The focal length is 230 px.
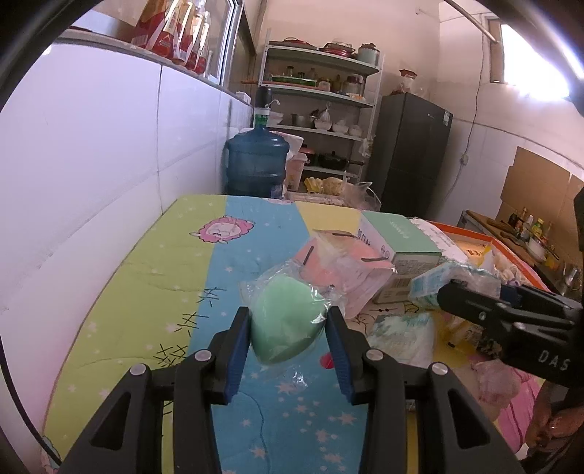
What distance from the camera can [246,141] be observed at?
80.6cm

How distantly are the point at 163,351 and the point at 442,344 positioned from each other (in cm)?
25.8

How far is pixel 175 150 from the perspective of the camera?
14.28 inches

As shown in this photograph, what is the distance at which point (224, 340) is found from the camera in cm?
8.8

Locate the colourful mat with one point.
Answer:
[146, 291]

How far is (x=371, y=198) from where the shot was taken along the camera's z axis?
1.047 m

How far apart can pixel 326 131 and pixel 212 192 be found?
141.5 centimetres

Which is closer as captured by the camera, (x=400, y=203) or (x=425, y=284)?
(x=425, y=284)

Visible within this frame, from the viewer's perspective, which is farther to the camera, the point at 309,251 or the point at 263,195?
the point at 263,195

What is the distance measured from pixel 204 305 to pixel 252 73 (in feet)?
7.082

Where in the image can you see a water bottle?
(255,164)

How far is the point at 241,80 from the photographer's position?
1.413 m

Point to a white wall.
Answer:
[91, 182]

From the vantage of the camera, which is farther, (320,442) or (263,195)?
(263,195)

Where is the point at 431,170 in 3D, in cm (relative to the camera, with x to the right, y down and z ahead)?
(131.7, -78.5, 166.9)

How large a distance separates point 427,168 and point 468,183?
43.8 centimetres

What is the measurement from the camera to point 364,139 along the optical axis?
66.59 inches

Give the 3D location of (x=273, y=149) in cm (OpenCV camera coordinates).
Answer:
(-6.8, -43.0, 83.9)

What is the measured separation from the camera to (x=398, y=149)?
1.595 metres

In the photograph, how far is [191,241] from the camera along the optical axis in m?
0.277

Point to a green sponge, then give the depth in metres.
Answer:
(284, 328), 0.104 metres
